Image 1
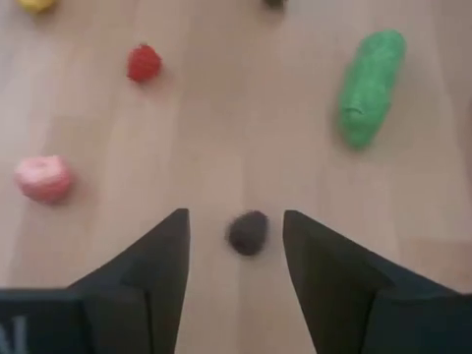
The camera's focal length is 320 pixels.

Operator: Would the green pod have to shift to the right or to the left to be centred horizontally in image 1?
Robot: Left.
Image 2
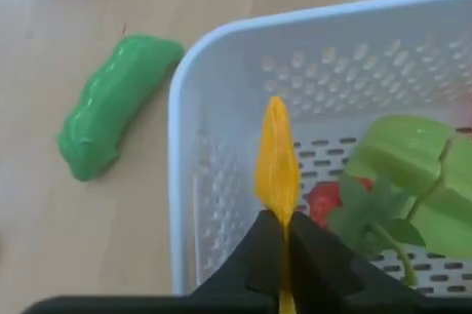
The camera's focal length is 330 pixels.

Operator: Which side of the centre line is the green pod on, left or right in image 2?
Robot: Left.
